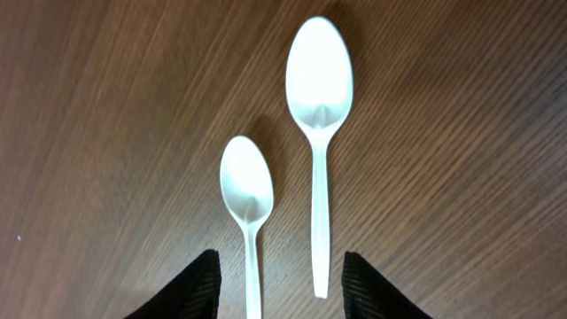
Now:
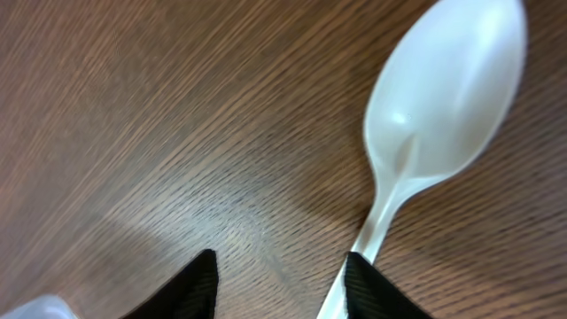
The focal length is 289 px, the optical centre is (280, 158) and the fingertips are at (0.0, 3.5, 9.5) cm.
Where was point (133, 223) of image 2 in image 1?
[137, 288]
